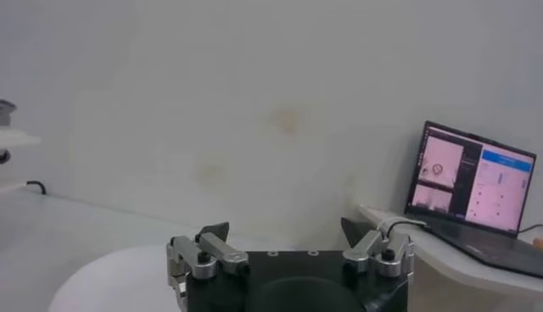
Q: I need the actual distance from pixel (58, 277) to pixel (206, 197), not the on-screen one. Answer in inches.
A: Approx. 13.3 inches
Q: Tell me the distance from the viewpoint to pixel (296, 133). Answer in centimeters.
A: Approx. 70.4 centimeters
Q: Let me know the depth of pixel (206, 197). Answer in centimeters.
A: Approx. 69.5 centimeters
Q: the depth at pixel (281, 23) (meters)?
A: Approx. 0.664 meters
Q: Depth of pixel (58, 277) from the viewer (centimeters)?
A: Approx. 39.9 centimeters
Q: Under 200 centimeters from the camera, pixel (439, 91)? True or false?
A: True
